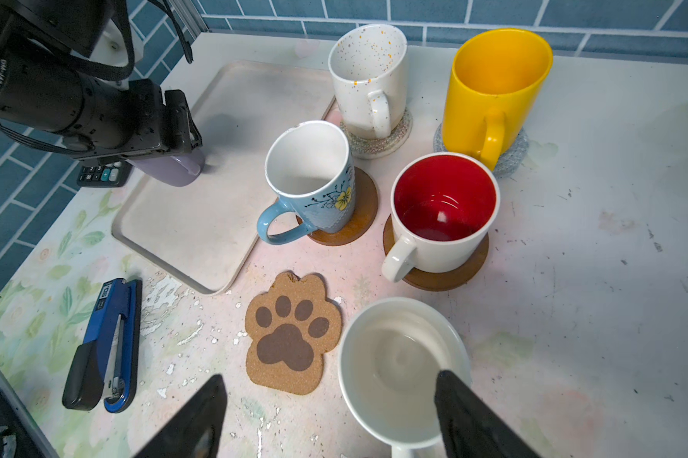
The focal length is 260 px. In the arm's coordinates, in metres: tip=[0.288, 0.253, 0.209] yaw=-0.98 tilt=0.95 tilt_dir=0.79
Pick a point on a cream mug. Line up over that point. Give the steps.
Cream mug: at (388, 356)
Where the gripper would land: (364, 379)
Gap right in the picture ≈ 0.014 m
Gap up in the picture ≈ 0.018 m
Picture right, in the arm's axes = (cos(yaw), sin(yaw)) = (cos(-0.98), sin(-0.98)) = (0.557, -0.830)
Picture up, in the arm's axes = (-sin(yaw), cos(yaw)) = (0.830, 0.557)
Move = gap right * picture right + gap up * picture up = 0.014 * (0.557, -0.830) + 0.018 * (0.830, 0.557) = (0.023, -0.002) m
Goal = tip + move = (0.288, 0.253) + (0.023, -0.002) = (0.311, 0.251) m
Distance to move = sqrt(0.023^2 + (-0.002)^2) = 0.023 m
Lined up to begin with (within 0.02 m)? 0.023 >= 0.02, so no
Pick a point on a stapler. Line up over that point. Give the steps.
Stapler: at (106, 343)
Where the gripper would land: (364, 379)
Gap right in the picture ≈ -0.319 m
Gap up in the picture ≈ 0.034 m
Picture right, in the arm's axes = (cos(yaw), sin(yaw)) = (cos(-0.98), sin(-0.98)) = (0.557, -0.830)
Picture up, in the arm's axes = (-sin(yaw), cos(yaw)) = (0.830, 0.557)
Move = gap right * picture right + gap up * picture up = -0.319 * (0.557, -0.830) + 0.034 * (0.830, 0.557) = (-0.149, 0.284) m
Goal = tip + move = (0.288, 0.253) + (-0.149, 0.284) = (0.139, 0.537) m
Distance to move = sqrt((-0.149)^2 + 0.284^2) = 0.321 m
Lined up to begin with (within 0.02 m)? 0.321 >= 0.02, so no
